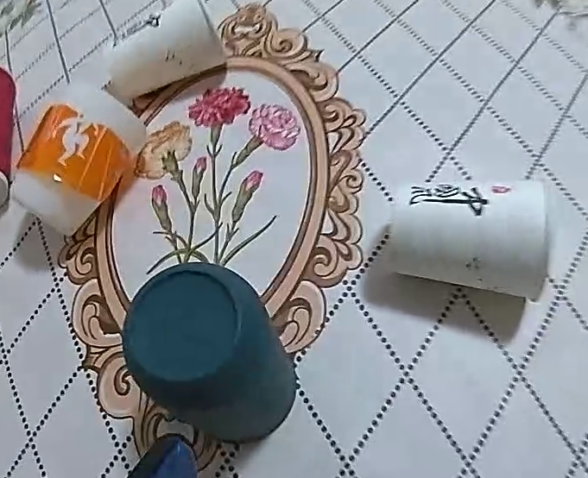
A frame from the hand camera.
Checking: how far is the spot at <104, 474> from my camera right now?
28.5 centimeters
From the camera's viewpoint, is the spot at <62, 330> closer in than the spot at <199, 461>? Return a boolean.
false
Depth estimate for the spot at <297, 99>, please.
41.0 centimeters
